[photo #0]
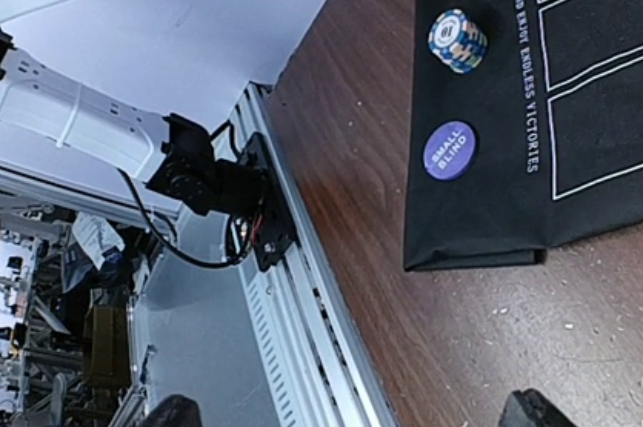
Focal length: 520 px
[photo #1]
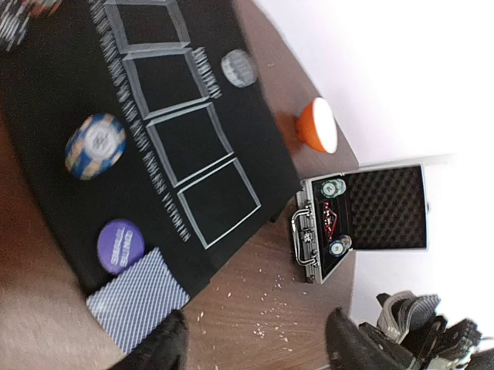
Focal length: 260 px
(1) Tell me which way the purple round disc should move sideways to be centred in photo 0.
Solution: Left.
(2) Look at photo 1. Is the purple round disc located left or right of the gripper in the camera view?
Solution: Left.
